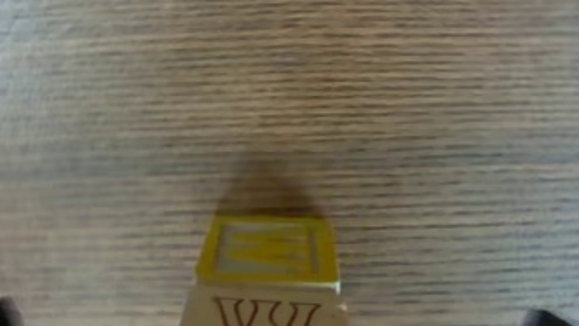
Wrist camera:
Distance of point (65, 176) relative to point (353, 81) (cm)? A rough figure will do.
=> 7 centimetres
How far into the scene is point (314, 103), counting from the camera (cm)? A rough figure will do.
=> 13 centimetres
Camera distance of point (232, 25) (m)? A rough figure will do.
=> 0.13 metres
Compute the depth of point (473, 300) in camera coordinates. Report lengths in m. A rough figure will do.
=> 0.15 metres
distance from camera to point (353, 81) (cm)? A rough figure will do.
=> 13 centimetres
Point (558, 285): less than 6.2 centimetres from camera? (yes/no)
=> no
